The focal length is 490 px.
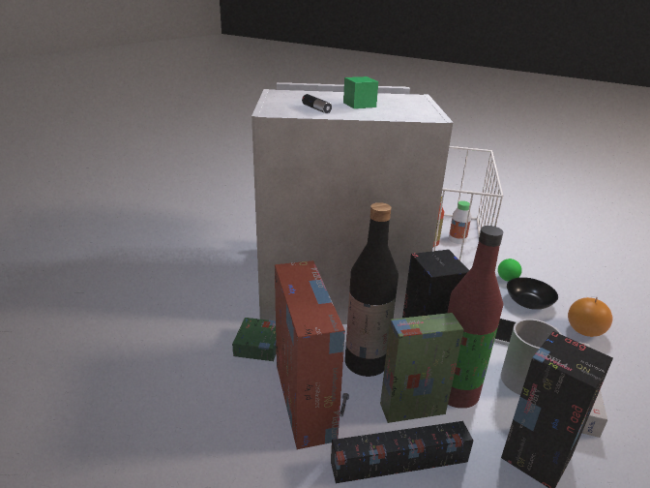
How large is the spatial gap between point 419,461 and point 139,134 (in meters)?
1.735

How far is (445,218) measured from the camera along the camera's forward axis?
4.562ft

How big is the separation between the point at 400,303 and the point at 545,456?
1.197 feet

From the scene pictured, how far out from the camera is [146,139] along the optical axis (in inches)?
75.43

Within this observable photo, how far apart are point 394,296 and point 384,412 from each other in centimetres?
18.1

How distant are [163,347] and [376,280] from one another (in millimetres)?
416

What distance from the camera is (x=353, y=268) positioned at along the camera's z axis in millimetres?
774

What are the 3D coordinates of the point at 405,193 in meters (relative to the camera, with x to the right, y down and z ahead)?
(0.137, -0.086, 0.825)

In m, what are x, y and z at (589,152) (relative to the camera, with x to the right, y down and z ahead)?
(1.069, -0.369, 1.967)

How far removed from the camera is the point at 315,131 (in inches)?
30.39

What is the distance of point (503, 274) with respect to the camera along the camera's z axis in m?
1.092

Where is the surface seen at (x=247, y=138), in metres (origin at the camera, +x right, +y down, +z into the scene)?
(-0.311, -0.421, 1.970)

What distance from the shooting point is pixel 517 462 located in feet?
2.248

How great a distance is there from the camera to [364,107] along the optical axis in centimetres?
83.2

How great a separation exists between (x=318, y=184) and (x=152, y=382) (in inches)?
16.80

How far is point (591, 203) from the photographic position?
151.5 centimetres

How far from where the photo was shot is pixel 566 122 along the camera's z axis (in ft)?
7.770

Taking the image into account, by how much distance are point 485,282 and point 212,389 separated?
0.462 metres
